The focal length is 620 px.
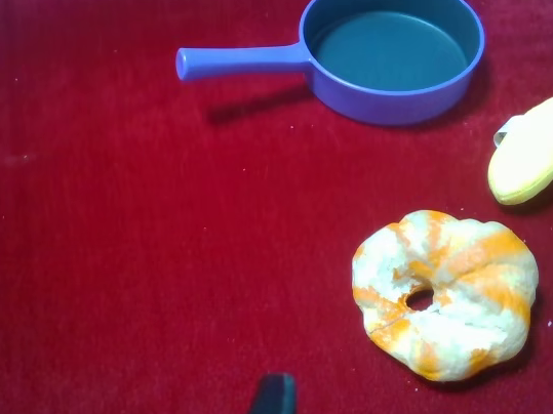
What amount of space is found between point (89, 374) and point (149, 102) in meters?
0.223

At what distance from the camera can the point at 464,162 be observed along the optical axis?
1.497 ft

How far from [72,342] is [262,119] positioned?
216mm

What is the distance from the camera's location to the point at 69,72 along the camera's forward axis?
517 millimetres

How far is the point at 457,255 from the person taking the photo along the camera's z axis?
0.360 metres

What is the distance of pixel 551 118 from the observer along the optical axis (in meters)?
0.422

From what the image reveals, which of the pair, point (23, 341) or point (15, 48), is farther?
point (15, 48)

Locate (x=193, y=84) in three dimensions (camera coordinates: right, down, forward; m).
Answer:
(-0.067, -0.099, 0.507)

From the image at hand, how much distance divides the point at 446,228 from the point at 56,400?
0.248 meters

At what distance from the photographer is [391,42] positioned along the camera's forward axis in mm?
527

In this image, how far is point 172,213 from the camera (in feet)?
1.419

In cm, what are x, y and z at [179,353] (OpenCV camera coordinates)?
(-5.8, 8.8, 37.3)

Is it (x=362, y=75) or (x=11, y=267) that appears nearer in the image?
(x=11, y=267)

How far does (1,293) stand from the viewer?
398 mm

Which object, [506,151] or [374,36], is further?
[374,36]

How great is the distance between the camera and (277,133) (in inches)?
18.70

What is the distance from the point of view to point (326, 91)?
0.473 metres

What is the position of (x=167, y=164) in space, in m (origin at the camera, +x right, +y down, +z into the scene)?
(-0.080, -0.031, 0.459)

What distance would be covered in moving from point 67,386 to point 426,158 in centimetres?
28.7

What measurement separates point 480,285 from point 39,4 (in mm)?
454

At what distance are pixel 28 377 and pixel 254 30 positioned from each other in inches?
13.25
